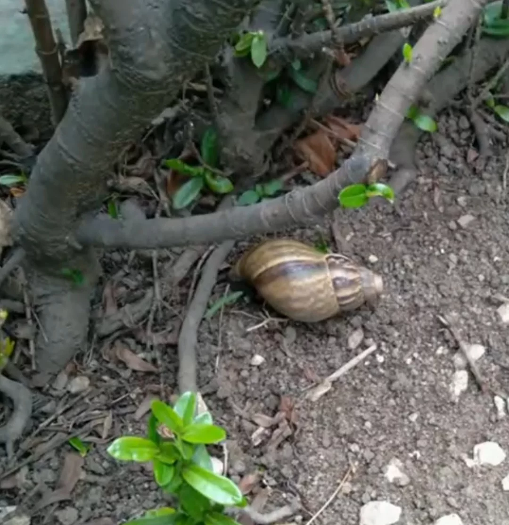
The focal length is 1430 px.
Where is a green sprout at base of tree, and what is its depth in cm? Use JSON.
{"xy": [201, 173], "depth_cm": 94.1}
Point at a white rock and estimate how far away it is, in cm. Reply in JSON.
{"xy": [488, 454], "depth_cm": 85.8}
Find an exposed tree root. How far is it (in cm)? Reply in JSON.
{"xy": [197, 317], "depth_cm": 89.9}
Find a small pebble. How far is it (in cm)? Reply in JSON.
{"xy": [459, 383], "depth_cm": 89.2}
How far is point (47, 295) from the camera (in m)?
0.894
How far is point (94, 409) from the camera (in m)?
0.874
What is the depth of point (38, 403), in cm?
87.8
